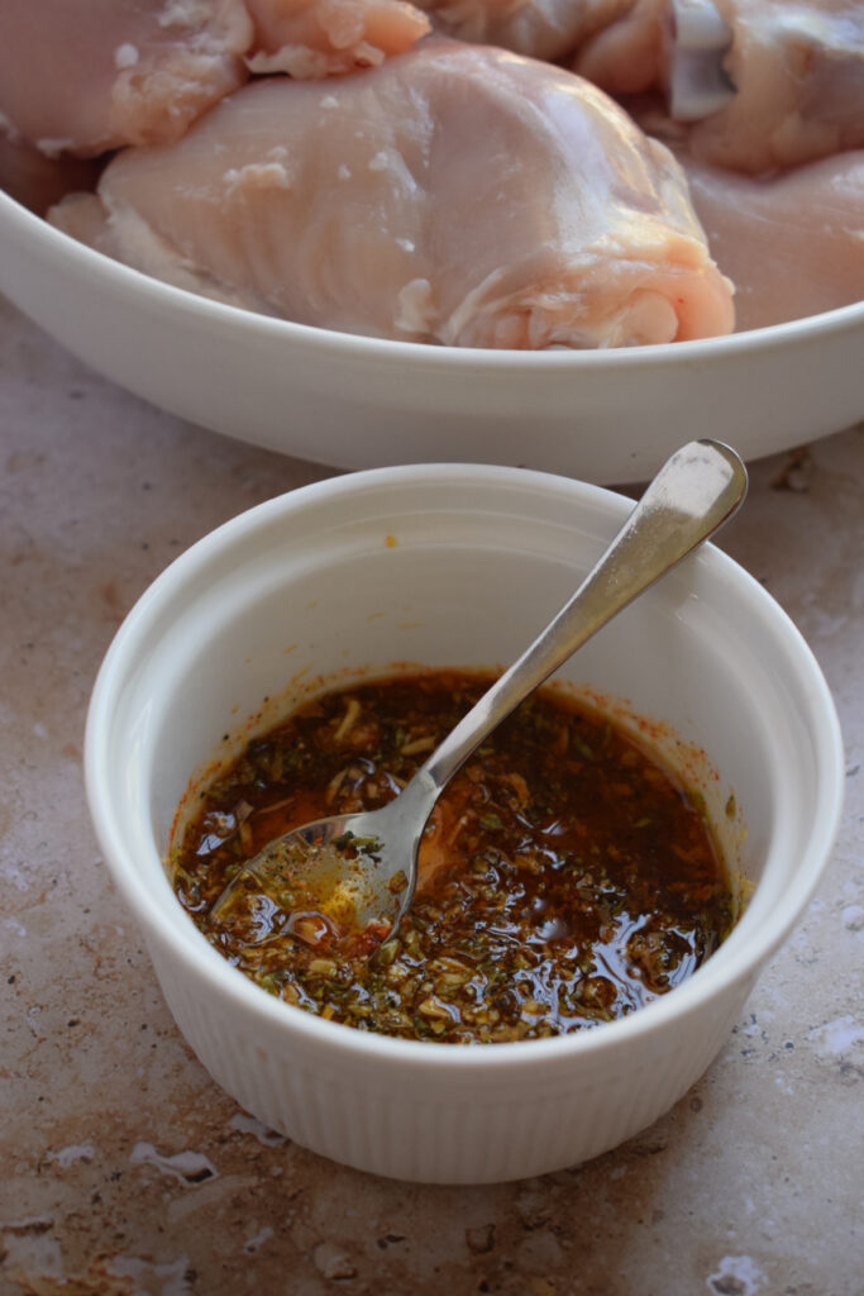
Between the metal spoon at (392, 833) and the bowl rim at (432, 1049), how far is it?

Just about 5.1cm.

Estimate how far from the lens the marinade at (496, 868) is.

It's roughly 28.4cm from the lens.

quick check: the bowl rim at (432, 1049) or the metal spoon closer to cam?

Should be the bowl rim.

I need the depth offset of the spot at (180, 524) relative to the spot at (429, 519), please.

5.6cm, approximately.

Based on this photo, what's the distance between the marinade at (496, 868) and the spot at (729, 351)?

Best guess: 8.7cm.

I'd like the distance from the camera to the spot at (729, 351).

The camera is 30.7cm from the spot at (729, 351).

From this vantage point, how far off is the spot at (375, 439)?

Its depth is about 32.0cm.

